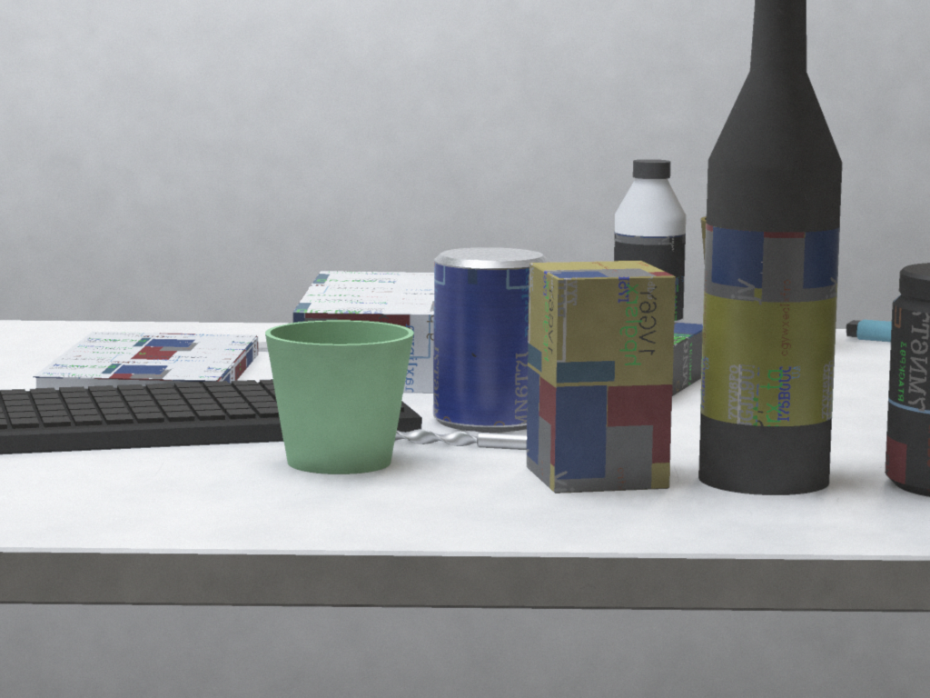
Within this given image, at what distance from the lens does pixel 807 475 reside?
1282 mm

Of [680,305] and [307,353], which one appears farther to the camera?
[680,305]

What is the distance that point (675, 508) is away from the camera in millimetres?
1246

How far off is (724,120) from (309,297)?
26.55 inches

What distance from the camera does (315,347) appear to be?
50.89 inches

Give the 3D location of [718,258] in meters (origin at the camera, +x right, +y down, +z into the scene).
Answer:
(0.143, -0.051, 1.273)

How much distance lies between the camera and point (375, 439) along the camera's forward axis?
1.319m

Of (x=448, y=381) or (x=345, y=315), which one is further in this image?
(x=345, y=315)

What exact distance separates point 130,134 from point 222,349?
0.576m

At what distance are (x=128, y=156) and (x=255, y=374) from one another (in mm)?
598

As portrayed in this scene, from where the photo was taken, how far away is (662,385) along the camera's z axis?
1.279 m

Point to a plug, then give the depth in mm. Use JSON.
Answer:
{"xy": [869, 330], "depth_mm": 1791}

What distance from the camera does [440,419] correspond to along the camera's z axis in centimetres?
145.2

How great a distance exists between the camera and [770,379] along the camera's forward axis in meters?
1.267

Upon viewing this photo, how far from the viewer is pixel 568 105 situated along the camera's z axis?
215.3 cm

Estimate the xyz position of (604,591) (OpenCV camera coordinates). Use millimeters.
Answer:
(71, 124, 1153)

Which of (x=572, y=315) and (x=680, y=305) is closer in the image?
(x=572, y=315)

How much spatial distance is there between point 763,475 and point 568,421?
0.115m
